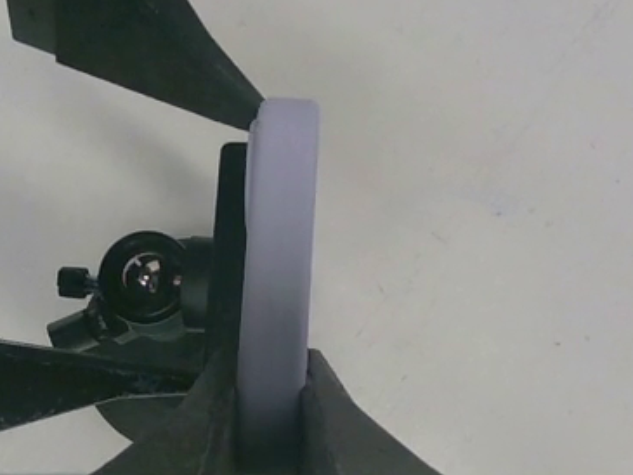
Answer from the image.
1. between the spot at pixel [160, 472] and the spot at pixel [205, 19] which is further from camera
A. the spot at pixel [160, 472]
B. the spot at pixel [205, 19]
B.
2. Distance of the spot at pixel [165, 266] from camera < 0.5 metres?
A. No
B. Yes
B.
3. Let me check the distance from the spot at pixel [240, 441] to the spot at pixel [392, 73].
A. 0.158 metres
B. 0.037 metres
C. 0.077 metres
D. 0.325 metres
D.
4. Is the spot at pixel [240, 441] in excess of 0.2 metres from the lens?
A. No
B. Yes
A.
5. Tell me the distance from the camera to the spot at pixel [625, 103].
A. 0.219 metres
B. 0.410 metres
C. 0.117 metres
B.
6. What depth would a depth sensor at the camera report for the spot at pixel [392, 73]?
A. 0.581 metres
B. 0.833 metres
C. 0.283 metres
D. 0.406 metres
D.
